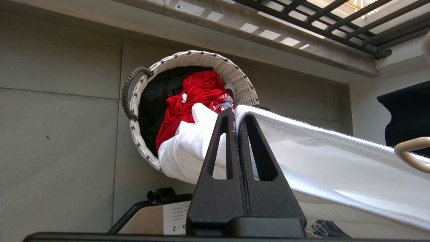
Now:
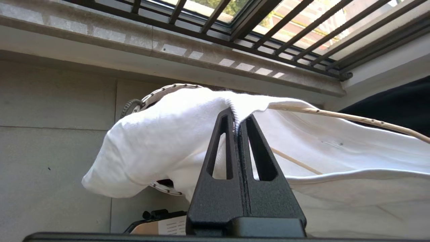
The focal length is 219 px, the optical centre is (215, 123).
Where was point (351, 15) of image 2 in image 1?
out of view
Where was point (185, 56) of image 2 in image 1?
[203, 17]
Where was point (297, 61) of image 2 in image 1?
[332, 32]
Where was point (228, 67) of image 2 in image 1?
[251, 34]
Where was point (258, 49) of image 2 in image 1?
[288, 14]
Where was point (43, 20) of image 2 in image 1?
out of view
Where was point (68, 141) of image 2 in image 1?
[68, 108]
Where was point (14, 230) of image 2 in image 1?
[13, 200]
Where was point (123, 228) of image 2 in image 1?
[126, 203]
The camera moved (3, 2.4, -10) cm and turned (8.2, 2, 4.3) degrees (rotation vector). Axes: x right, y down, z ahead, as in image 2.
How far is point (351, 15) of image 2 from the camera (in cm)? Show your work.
In image 1: out of view, so can't triangulate
Depth ≈ 87.2 cm
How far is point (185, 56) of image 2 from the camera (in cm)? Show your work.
In image 1: (203, 17)
Lens distortion: small
Without the rotation = (203, 17) rotated by (-8.2, -2, -4.3) degrees = (190, 55)
Disparity in x = 190 - 185 = 5 px, too small to triangulate
Depth ≈ 86.7 cm
